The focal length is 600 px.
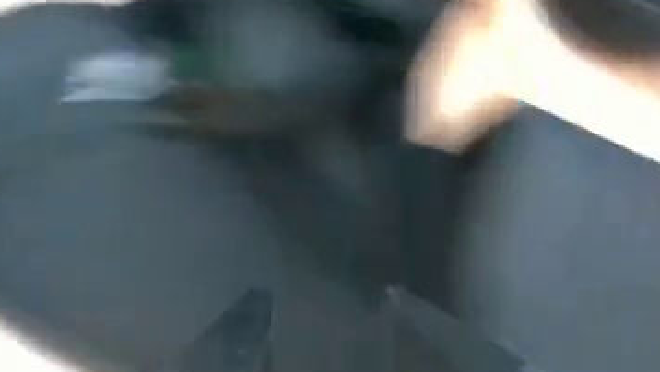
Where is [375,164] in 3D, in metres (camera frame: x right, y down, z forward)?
(0.011, -0.005, 0.153)

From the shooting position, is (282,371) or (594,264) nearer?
(282,371)

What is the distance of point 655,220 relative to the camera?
19.2 centimetres

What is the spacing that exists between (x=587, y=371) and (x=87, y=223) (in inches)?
5.49

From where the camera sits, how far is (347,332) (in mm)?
154

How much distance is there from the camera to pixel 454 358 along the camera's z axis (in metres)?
0.077

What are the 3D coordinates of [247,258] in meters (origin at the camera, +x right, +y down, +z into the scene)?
(-0.021, 0.019, 0.151)

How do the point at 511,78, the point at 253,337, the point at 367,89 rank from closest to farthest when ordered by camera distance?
the point at 253,337, the point at 367,89, the point at 511,78

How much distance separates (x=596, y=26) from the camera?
24.4 cm

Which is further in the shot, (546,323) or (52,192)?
(546,323)

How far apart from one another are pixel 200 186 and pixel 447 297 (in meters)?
0.070

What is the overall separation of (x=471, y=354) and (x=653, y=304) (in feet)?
0.429

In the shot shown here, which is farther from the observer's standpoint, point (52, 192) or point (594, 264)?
point (594, 264)

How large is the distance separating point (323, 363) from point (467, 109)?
11.0 centimetres

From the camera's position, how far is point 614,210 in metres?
0.186

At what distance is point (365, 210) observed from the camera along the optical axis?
15.6cm

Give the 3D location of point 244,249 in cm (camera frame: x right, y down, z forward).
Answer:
(-2.2, 1.6, 15.2)

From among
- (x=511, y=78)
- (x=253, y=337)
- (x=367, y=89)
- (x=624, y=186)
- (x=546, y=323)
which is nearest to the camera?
(x=253, y=337)

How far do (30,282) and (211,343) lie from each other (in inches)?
3.23

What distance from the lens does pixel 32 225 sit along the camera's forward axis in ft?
0.456

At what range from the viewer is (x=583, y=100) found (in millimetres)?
227

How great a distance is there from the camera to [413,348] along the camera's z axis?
0.086 m

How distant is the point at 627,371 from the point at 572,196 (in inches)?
2.03
